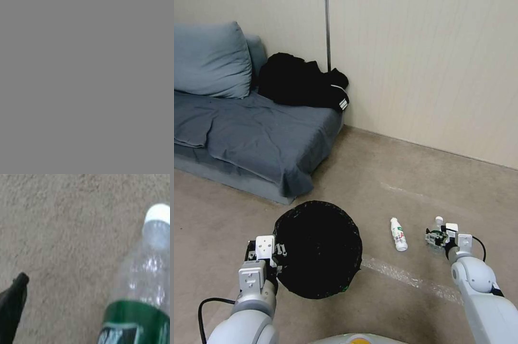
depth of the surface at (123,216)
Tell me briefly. Estimated at 25.5 cm.
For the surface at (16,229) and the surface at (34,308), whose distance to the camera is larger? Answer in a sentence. The surface at (16,229) is further.
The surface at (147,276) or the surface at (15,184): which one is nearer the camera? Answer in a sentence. The closer one is the surface at (147,276).
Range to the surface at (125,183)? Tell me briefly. Looks like 27.5 cm.
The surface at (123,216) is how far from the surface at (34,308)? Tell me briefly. Somewhere around 11.2 cm.
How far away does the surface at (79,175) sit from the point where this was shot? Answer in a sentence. The depth is 28.2 cm.
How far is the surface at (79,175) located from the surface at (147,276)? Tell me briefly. About 14.0 cm apart.
